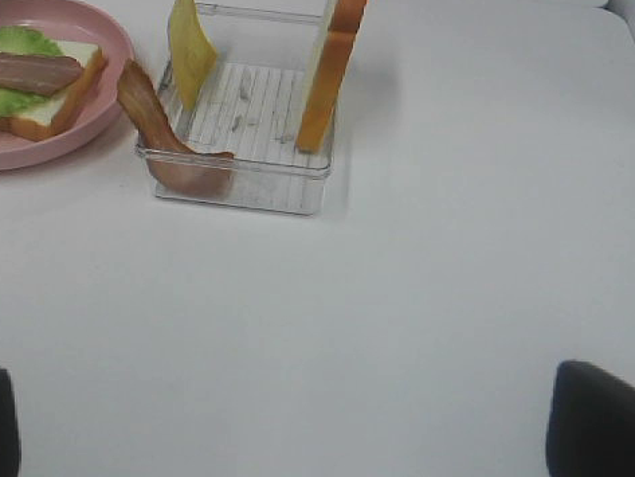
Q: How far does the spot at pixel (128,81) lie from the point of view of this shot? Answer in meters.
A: I'd estimate 0.432 m.
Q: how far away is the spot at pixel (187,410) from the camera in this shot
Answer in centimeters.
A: Maybe 37.5 cm.
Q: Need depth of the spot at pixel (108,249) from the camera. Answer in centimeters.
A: Roughly 44.3 cm from the viewpoint.
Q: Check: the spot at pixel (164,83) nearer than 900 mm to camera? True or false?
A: true
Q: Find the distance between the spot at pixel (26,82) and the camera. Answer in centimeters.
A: Roughly 49.6 cm from the viewpoint.
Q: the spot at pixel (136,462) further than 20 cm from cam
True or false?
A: true
